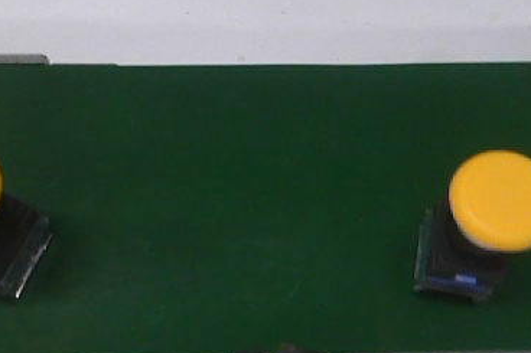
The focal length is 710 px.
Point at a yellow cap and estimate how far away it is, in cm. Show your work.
Position in the image: (505, 200)
Edges: (505, 150), (505, 251)
Size in the image = 251 - 150 = 101 px
Real size ~ 3.8 cm
Depth = focal length * real size / size in the image = 710 * 3.8 / 101 = 26.7 cm
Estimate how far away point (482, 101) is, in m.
0.343
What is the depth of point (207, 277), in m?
0.307
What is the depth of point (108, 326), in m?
0.297
